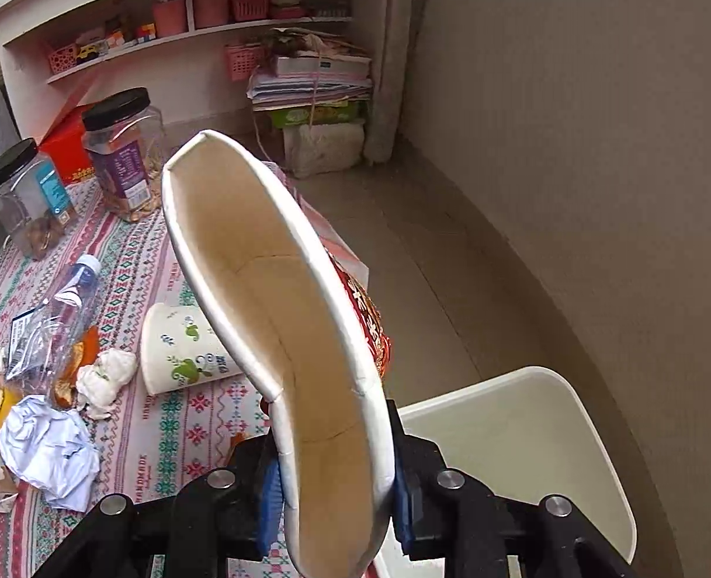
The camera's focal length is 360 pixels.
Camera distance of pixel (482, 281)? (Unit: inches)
30.3 inches
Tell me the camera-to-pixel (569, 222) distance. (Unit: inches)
21.6 inches
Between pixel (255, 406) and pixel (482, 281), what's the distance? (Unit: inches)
24.7 inches
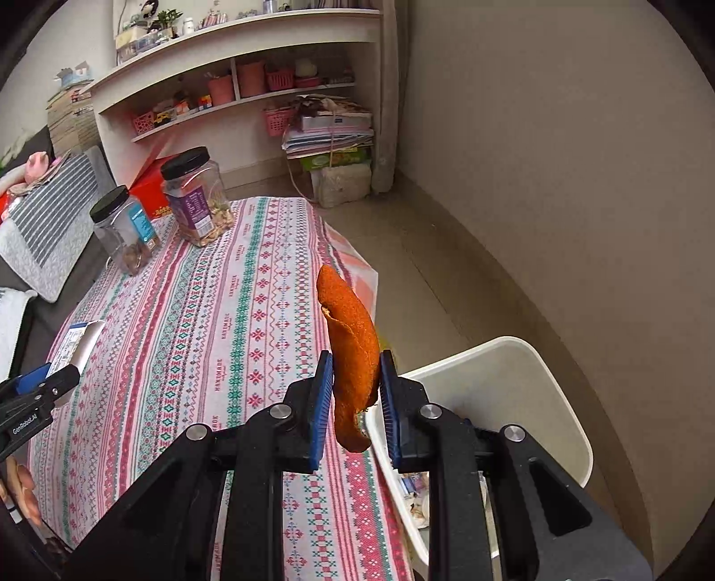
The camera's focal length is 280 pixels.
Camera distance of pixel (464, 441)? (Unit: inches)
2.5 inches
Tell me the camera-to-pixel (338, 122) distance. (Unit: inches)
33.2 inches
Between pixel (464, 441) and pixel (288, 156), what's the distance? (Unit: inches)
39.1 inches
